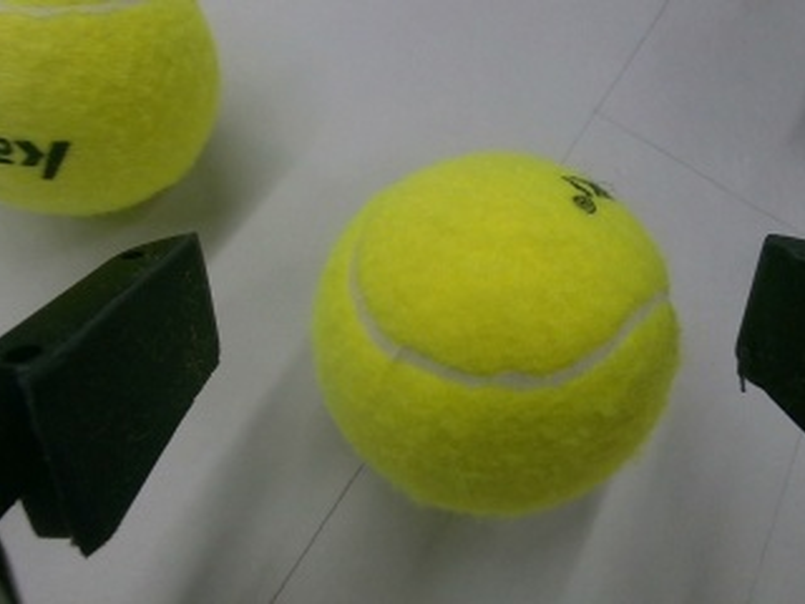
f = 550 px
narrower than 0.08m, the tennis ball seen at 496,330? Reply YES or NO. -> YES
